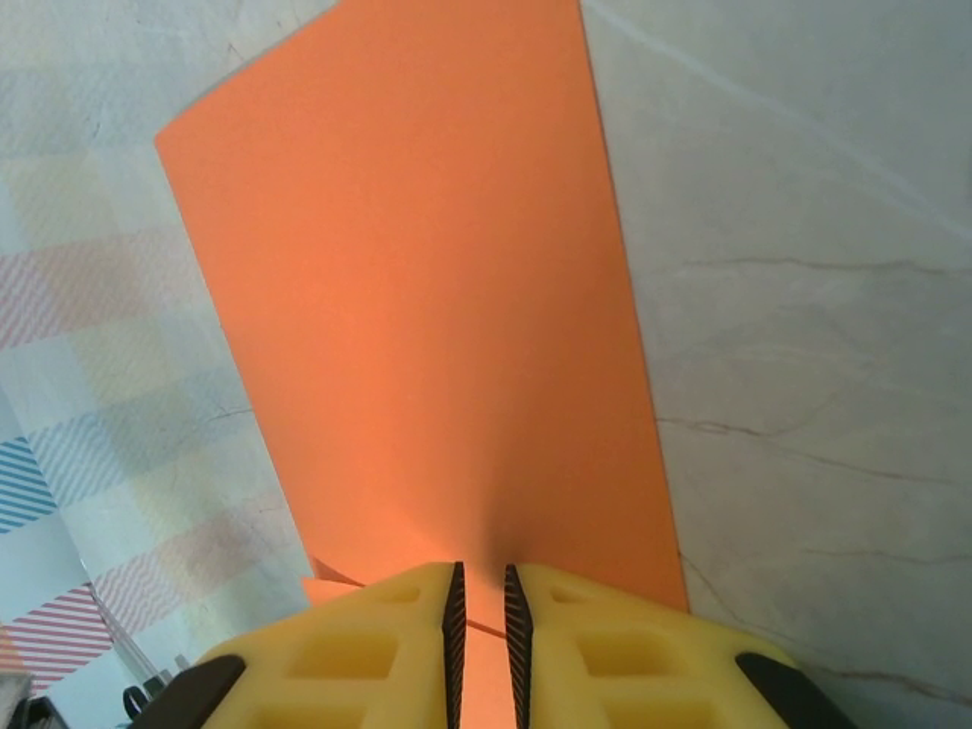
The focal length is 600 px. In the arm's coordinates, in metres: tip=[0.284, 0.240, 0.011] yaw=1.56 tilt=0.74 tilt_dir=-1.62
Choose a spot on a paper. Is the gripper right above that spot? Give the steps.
Paper: pixel (441, 304)
Going straight down, the gripper lands at: (504, 578)
Error right in the picture ≈ -0.011 m
Error up in the picture ≈ 0.043 m
Picture right, in the arm's axes = (cos(yaw), sin(yaw)) = (cos(1.56), sin(1.56)) = (0.011, 1.000)
Picture up, in the arm's axes = (-sin(yaw), cos(yaw)) = (-1.000, 0.011)
Move = error right × picture right + error up × picture up = -0.011 × (0.011, 1.000) + 0.043 × (-1.000, 0.011) = (-0.043, -0.011) m
Target = tip + move = (0.284, 0.240) + (-0.043, -0.011) = (0.241, 0.229) m
Distance to move = √((-0.043)² + (-0.011)²) = 0.044 m
Lined up (within 0.02 m)? 0.044 ≥ 0.02, so no
